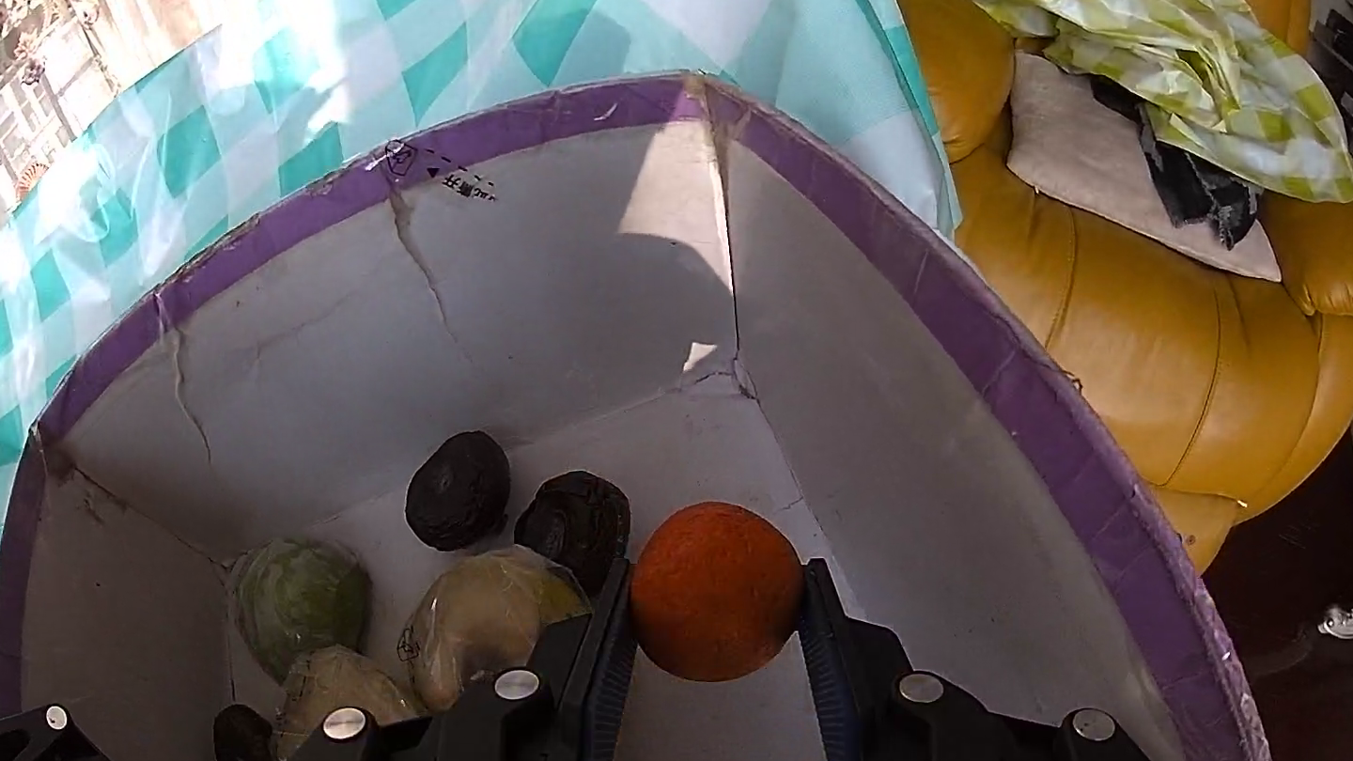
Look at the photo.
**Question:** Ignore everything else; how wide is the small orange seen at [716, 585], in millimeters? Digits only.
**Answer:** 32

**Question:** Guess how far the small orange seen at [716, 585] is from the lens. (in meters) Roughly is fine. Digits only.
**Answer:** 0.10

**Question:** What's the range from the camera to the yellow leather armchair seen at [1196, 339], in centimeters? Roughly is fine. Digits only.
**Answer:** 49

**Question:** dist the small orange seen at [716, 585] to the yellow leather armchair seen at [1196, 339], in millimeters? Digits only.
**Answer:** 688

